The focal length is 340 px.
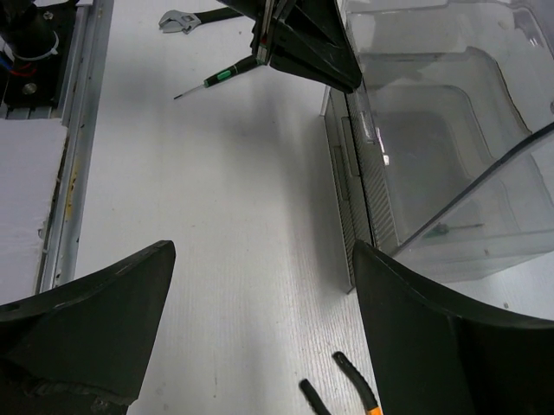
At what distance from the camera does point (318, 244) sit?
39.8 cm

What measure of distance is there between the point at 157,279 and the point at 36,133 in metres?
0.440

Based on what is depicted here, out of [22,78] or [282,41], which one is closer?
[282,41]

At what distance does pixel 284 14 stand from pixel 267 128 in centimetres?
20.9

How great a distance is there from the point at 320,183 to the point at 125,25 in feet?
1.370

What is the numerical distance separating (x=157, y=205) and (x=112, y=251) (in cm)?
7.3

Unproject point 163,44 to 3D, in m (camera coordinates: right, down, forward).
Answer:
(-0.179, -0.264, 0.526)

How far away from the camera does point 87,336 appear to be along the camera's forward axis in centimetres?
8.3

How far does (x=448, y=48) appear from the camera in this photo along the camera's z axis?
0.386m

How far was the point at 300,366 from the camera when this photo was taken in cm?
34.4

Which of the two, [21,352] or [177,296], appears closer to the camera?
[21,352]

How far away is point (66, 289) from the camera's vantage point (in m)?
0.091

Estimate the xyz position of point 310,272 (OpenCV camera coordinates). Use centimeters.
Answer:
(3.7, 6.8, 38.4)

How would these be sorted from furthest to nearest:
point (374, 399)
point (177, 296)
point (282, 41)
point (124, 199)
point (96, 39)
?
point (96, 39)
point (124, 199)
point (177, 296)
point (374, 399)
point (282, 41)

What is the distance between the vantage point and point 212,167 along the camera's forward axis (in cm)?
43.8

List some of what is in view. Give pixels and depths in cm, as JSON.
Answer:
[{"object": "silver wrench", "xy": [177, 17], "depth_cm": 53.6}]

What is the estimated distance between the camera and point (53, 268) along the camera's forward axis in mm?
380

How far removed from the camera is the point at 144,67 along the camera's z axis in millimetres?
506
